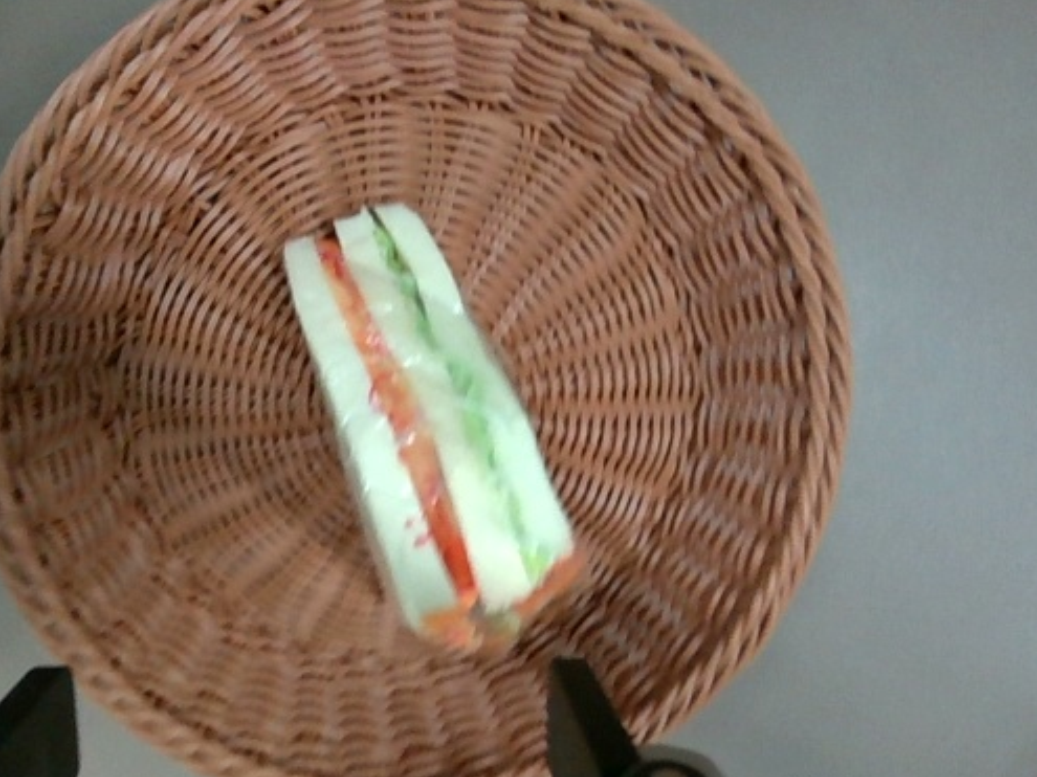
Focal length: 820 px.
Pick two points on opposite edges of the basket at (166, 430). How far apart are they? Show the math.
Physical size ≈ 28.7 cm
Edges: (2, 571), (800, 172)
Apparent size = sqrt((800 - 2)^2 + (571 - 172)^2) = 892 px
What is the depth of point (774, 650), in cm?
34.5
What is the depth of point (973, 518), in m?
0.337
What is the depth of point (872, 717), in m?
0.353
